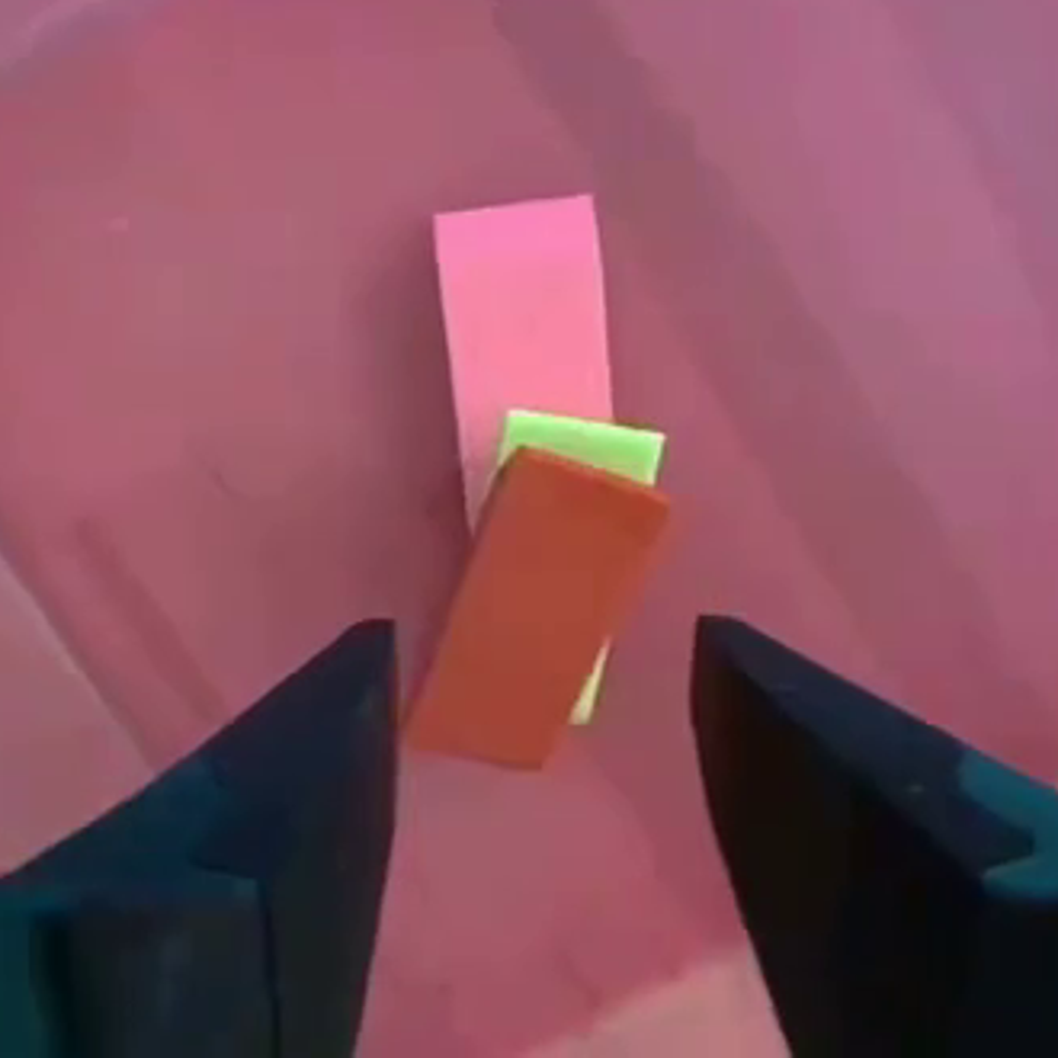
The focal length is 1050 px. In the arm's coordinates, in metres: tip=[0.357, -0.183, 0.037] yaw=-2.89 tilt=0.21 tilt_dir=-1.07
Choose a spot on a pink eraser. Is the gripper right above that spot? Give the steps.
Pink eraser: pixel (520, 258)
Going straight down, the gripper lands at: (555, 614)
Error right in the picture ≈ -0.004 m
Error up in the picture ≈ 0.043 m
Picture right, in the arm's axes = (cos(yaw), sin(yaw)) = (cos(-2.89), sin(-2.89)) = (-0.969, -0.249)
Picture up, in the arm's axes = (-sin(yaw), cos(yaw)) = (0.249, -0.969)
Move = error right × picture right + error up × picture up = -0.004 × (-0.969, -0.249) + 0.043 × (0.249, -0.969) = (0.015, -0.041) m
Goal = tip + move = (0.357, -0.183) + (0.015, -0.041) = (0.372, -0.224) m
Distance to move = √(0.015² + (-0.041)²) = 0.044 m
Lined up (within 0.02 m)? 0.044 ≥ 0.02, so no
